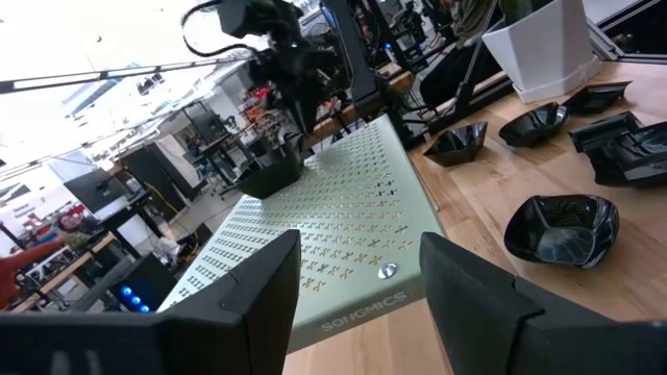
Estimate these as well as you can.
distance camera to the wavy-edged black dish located at <561, 232> = 29 cm
sideways move to the wavy-edged black dish located at <561, 232> = 19 cm to the right
